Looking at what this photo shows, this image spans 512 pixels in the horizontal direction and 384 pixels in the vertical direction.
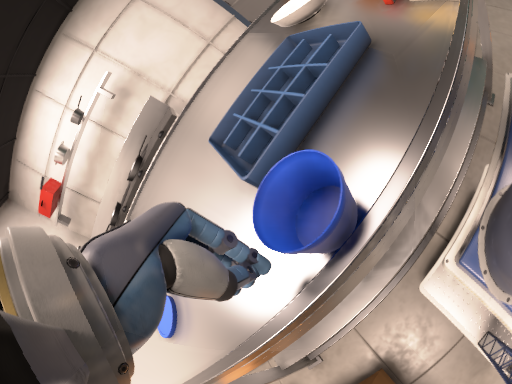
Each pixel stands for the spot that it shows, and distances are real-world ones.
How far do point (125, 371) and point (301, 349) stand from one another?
0.868 metres

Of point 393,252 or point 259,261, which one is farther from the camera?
point 393,252

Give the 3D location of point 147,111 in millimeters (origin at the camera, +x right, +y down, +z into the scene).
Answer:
(-1360, -1009, 2158)

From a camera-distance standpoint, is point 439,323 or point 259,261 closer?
point 259,261

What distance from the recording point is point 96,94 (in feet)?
5.737

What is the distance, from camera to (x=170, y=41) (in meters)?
2.107

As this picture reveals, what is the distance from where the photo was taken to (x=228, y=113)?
1.113 ft

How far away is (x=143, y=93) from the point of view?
7.604ft

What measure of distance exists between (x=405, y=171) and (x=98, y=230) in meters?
3.586

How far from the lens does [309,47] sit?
10.99 inches

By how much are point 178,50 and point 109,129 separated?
1.499 metres

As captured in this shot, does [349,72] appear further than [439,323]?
No

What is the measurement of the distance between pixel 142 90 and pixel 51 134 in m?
1.637

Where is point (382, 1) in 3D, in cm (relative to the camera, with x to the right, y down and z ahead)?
(22.7, -34.2, 19.5)

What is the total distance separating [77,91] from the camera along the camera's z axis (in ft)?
5.939

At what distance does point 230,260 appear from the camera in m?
0.147

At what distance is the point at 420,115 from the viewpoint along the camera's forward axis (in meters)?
0.123

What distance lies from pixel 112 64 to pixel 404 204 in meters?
3.250

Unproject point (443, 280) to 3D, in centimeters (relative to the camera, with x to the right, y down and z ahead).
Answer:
(67.2, 31.7, 45.5)

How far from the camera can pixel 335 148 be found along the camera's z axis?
0.598ft

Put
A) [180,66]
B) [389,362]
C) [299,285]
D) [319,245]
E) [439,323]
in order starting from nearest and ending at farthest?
[319,245] → [299,285] → [439,323] → [389,362] → [180,66]

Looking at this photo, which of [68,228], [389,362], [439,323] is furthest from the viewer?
[68,228]

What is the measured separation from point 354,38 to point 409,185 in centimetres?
19.5
